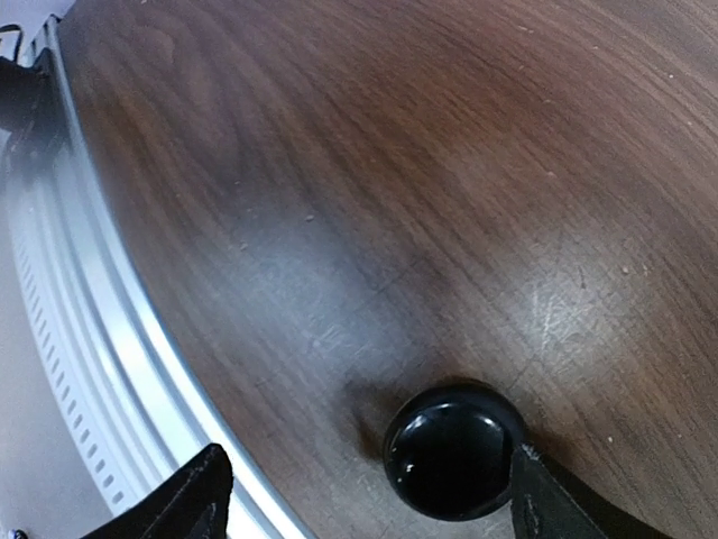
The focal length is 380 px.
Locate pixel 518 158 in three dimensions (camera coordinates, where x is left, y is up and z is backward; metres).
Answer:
(-0.057, 0.040, -0.128)

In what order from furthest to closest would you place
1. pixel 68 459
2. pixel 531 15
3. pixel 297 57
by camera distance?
1. pixel 68 459
2. pixel 297 57
3. pixel 531 15

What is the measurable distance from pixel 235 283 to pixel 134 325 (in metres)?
0.072

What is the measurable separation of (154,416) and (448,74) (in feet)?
0.694

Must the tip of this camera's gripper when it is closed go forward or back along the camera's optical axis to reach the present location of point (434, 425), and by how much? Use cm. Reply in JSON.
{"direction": "forward", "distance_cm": 2.0}

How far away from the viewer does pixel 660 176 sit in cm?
11.0

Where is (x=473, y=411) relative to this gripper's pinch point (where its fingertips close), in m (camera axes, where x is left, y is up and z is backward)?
(-0.032, 0.010, -0.017)

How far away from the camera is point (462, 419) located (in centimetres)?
11.0

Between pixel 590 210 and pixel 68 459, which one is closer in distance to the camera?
pixel 590 210

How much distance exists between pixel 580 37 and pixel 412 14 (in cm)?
7.7

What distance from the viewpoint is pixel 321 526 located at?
133 millimetres

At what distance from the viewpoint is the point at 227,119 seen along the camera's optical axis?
0.171 m

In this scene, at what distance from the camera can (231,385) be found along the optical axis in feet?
0.502

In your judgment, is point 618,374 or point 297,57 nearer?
point 618,374

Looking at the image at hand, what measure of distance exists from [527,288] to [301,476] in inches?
4.51

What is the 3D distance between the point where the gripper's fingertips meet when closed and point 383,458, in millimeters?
42

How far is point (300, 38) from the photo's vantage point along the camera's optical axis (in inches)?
6.50

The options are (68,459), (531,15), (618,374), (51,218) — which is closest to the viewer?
(618,374)

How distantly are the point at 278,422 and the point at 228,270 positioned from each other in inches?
2.70

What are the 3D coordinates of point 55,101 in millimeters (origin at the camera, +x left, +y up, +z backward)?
(283, 151, -245)

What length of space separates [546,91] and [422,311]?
0.325 ft

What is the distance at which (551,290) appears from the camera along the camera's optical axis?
12.0 centimetres

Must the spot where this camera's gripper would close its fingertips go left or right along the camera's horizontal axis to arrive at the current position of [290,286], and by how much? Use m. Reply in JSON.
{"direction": "left", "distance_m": 0.031}

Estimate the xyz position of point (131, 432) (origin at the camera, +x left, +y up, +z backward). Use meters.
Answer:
(0.127, -0.091, -0.168)

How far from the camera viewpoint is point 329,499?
13.4 cm

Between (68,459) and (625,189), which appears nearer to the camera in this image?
(625,189)

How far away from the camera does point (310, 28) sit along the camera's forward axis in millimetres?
164
